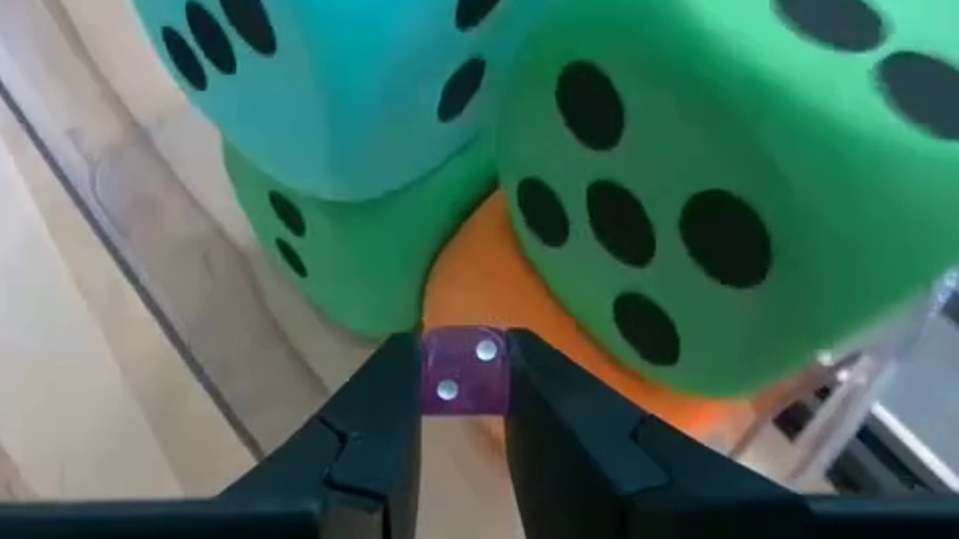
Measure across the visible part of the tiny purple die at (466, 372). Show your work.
Real span ≈ 1.4 cm
Edges: (466, 326), (466, 414)
Span in pixels = 414 - 326 = 88 px
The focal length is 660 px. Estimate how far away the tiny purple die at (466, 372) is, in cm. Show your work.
Distance from the camera = focal length · real span / span in pixels = 660 · 1.4 / 88 = 10.5 cm
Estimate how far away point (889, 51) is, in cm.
9.5
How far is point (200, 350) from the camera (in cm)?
23.5
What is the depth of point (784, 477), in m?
0.226
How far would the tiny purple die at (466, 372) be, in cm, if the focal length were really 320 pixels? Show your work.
Distance from the camera = focal length · real span / span in pixels = 320 · 1.4 / 88 = 5.1 cm
